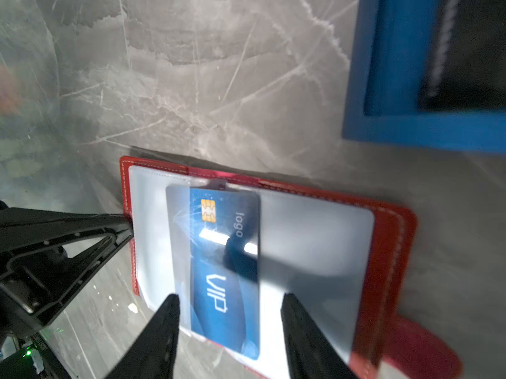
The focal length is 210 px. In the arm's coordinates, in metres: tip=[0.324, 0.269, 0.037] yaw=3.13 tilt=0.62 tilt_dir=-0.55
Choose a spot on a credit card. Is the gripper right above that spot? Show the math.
Credit card: pixel (224, 212)
Going straight down, the gripper lands at: (244, 282)
Gap right in the picture ≈ -0.011 m
Gap up in the picture ≈ 0.035 m
Picture right, in the arm's axes = (cos(yaw), sin(yaw)) = (cos(3.13), sin(3.13)) = (-1.000, 0.012)
Picture up, in the arm's axes = (-sin(yaw), cos(yaw)) = (-0.012, -1.000)
Move = gap right × picture right + gap up × picture up = -0.011 × (-1.000, 0.012) + 0.035 × (-0.012, -1.000) = (0.011, -0.035) m
Goal = tip + move = (0.324, 0.269) + (0.011, -0.035) = (0.335, 0.234) m
Length of the move = √(0.011² + (-0.035)²) = 0.037 m
Lined up (within 0.02 m)? 0.037 ≥ 0.02, so no
